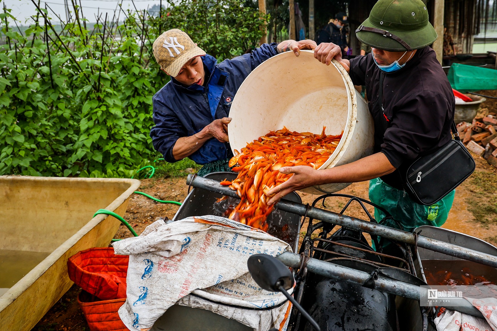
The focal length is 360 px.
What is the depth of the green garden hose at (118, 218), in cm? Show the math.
Edge pixels: (93, 214), (138, 235)
True size ≈ 42.8 cm
Apparent size = sqrt((138 - 93)^2 + (235 - 214)^2) = 50 px
Depth = focal length * true size / apparent size = 360 * 42.8 / 50 = 308.2 cm
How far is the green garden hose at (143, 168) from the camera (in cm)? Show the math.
Edge pixels: (138, 169), (152, 175)
True size ≈ 24.1 cm
Apparent size = sqrt((152 - 138)^2 + (175 - 169)^2) = 15 px
Depth = focal length * true size / apparent size = 360 * 24.1 / 15 = 578.4 cm
